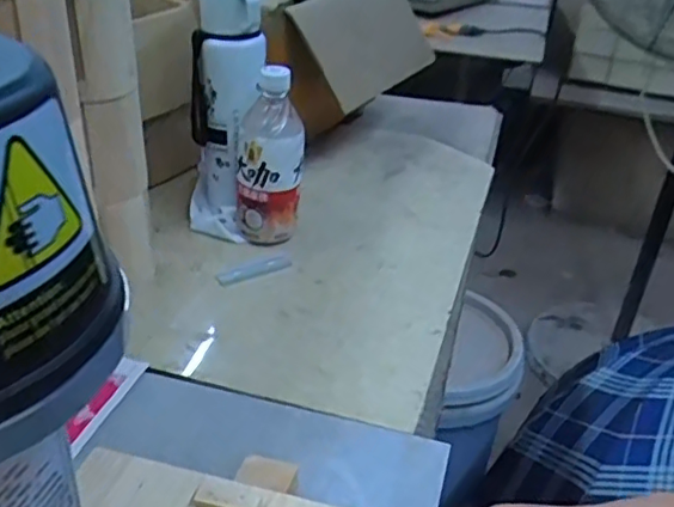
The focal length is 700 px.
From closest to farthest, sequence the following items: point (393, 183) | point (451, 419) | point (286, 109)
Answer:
point (286, 109) → point (393, 183) → point (451, 419)

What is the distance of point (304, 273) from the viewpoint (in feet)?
2.35

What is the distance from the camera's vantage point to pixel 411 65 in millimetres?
1048

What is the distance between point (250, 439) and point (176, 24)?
1.651ft

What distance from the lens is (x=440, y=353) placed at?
2.085 feet

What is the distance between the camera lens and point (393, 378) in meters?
0.58

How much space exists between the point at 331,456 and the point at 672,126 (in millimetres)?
1946

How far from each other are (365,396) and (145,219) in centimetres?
27.6

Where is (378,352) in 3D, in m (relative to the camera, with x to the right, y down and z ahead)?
(0.037, 0.088, 0.623)

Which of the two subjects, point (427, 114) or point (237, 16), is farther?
point (427, 114)

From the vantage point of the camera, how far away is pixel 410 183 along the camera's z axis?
0.92 metres

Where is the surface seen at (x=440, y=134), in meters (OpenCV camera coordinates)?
(0.155, -0.178, 1.042)

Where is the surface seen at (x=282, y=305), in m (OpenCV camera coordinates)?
(-0.052, 0.050, 0.668)

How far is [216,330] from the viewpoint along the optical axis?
632 mm

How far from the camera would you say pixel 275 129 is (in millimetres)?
716

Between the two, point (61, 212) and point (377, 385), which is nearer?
point (61, 212)

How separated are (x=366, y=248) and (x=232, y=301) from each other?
0.17m

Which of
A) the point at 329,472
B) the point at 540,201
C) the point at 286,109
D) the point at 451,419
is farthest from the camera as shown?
the point at 540,201

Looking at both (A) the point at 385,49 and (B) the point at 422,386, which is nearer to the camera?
(B) the point at 422,386

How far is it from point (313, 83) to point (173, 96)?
0.553 ft

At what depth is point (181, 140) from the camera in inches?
33.90

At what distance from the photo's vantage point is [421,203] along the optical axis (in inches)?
33.90

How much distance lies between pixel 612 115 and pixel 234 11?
1687 mm
